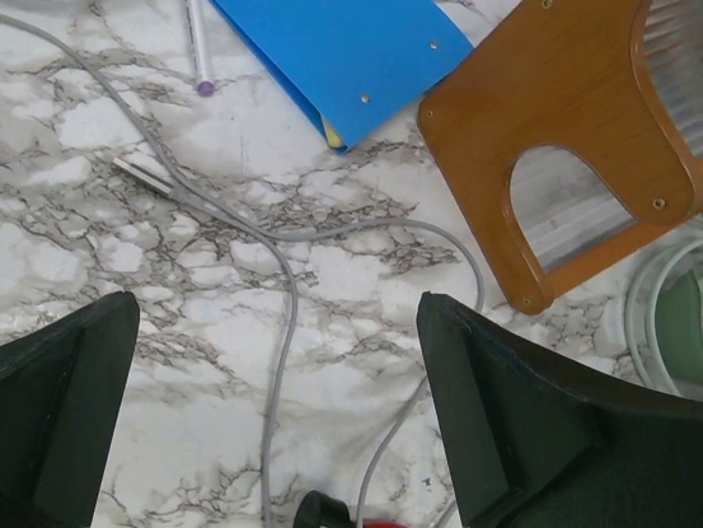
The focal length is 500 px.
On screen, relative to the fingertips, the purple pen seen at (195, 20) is higher.
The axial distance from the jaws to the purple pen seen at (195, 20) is 29.4 centimetres.
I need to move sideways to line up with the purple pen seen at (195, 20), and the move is 7.4 centimetres left.
